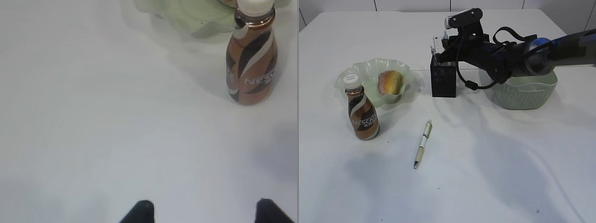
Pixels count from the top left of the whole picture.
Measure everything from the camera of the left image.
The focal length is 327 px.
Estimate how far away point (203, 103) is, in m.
0.430
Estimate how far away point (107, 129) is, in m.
0.430
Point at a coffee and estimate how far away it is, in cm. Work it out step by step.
Location: (252, 59)
Edge pixels: (227, 46), (276, 46)
Size in pixels = 276 - 227 = 49 px
Real size ≈ 5.0 cm
Distance from the camera = focal length · real size / size in pixels = 327 · 5.0 / 49 = 33.4 cm
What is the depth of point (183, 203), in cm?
38.5
